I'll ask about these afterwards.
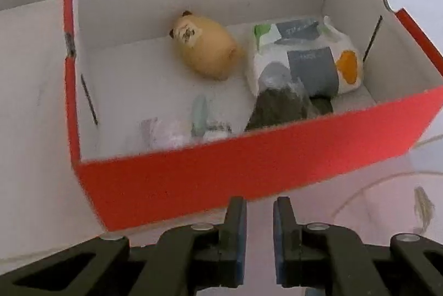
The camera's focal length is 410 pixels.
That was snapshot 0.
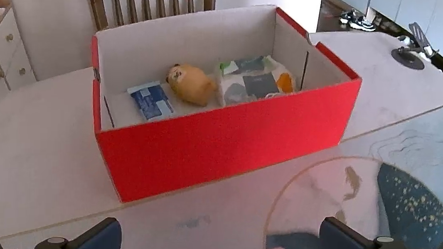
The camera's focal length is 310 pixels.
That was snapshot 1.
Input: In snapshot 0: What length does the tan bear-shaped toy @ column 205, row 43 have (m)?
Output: 0.074
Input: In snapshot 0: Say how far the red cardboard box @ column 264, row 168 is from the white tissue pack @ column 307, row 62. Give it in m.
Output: 0.131
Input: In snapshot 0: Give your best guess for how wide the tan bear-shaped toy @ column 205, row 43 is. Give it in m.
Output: 0.051
